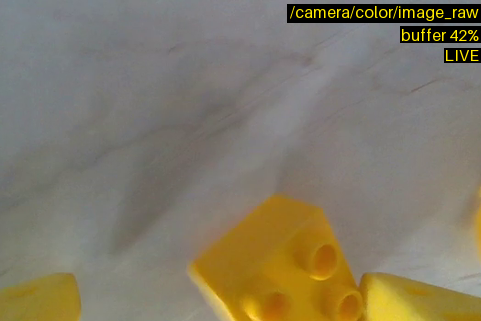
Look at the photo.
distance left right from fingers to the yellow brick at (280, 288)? Maybe 1.4 centimeters right.
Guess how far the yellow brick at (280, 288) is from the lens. The camera is 7.9 centimeters from the yellow brick at (280, 288).
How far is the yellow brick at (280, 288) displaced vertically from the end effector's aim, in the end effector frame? It's 1.2 centimeters up.
